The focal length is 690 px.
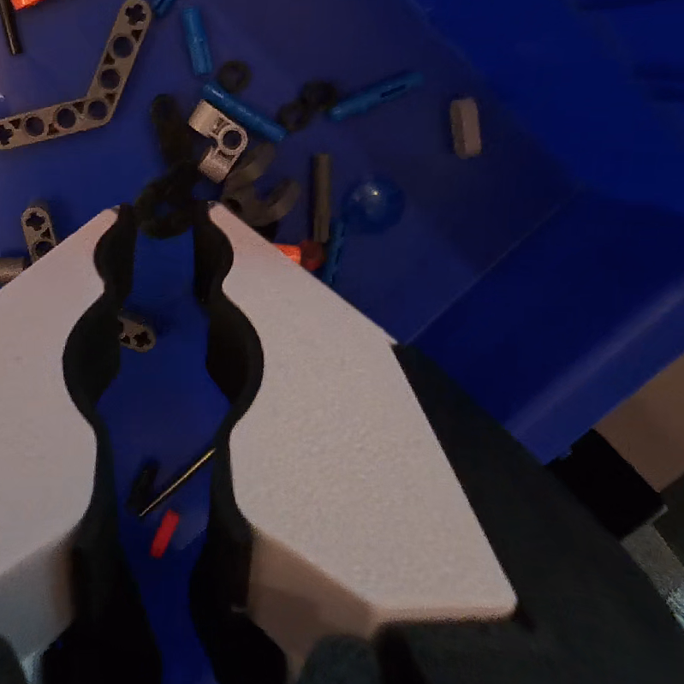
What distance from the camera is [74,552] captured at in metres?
0.067

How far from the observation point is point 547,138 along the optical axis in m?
0.193

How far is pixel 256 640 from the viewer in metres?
0.177

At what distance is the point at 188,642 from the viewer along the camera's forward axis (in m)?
0.194

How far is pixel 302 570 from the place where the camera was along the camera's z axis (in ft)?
0.228
